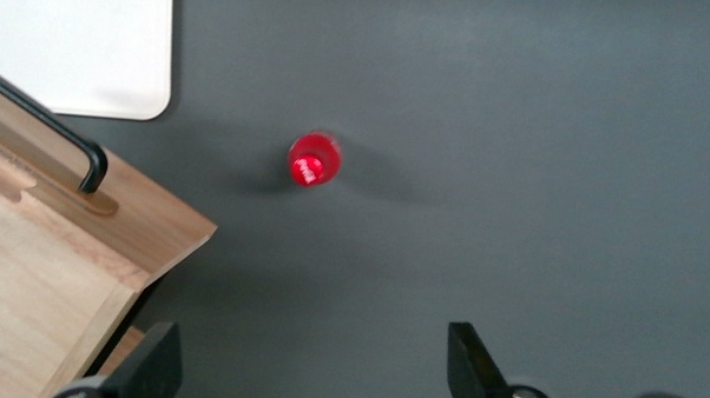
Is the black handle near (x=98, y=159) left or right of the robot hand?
I'd say left.
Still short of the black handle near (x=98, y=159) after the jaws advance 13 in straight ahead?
nope
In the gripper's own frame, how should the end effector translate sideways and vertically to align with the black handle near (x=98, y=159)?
Shift 5.9 in to the left and 1.7 in up.
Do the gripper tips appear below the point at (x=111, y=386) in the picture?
Nope.
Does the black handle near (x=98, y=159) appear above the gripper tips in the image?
Yep.
